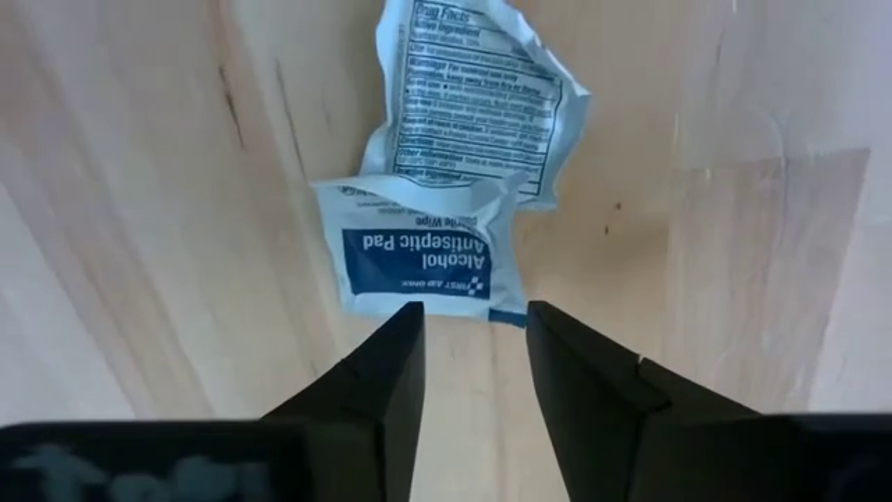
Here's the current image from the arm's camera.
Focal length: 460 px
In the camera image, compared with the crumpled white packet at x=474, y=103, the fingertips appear lower.
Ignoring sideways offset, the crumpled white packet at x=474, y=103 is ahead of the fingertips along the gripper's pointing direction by 0.6 cm.
